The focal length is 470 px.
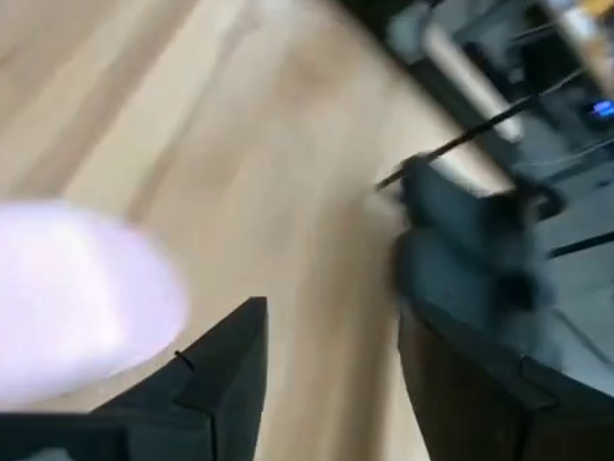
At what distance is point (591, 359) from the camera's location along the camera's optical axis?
2760mm

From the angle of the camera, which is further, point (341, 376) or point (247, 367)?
point (341, 376)

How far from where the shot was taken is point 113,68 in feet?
1.073

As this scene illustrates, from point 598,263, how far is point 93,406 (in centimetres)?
381.3

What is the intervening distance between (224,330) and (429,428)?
1.68 inches

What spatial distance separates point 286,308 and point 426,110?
0.386 metres

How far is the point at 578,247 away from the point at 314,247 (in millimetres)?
3349

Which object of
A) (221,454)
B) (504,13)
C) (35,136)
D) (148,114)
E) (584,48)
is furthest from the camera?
(504,13)

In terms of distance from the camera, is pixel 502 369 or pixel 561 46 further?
pixel 561 46

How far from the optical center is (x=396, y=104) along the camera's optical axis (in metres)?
0.578

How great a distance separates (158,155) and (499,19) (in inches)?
100.64

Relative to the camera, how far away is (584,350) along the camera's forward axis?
8.976 feet

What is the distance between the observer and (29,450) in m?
0.034

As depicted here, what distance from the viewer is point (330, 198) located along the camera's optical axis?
1.433 ft

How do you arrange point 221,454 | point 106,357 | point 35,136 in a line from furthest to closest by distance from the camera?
point 35,136 > point 106,357 > point 221,454

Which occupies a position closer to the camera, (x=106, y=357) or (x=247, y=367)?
(x=247, y=367)

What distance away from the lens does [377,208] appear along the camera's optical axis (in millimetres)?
479

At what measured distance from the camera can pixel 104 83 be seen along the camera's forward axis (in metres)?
0.319

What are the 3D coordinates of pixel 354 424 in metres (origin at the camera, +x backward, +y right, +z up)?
(-0.367, 0.037, -0.153)

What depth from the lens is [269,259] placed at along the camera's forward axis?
14.40 inches

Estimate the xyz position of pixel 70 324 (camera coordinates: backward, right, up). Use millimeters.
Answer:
(-209, -109, -43)

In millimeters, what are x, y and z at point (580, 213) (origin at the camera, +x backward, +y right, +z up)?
(-3558, 2030, 128)

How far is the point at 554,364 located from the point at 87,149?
1.357ft
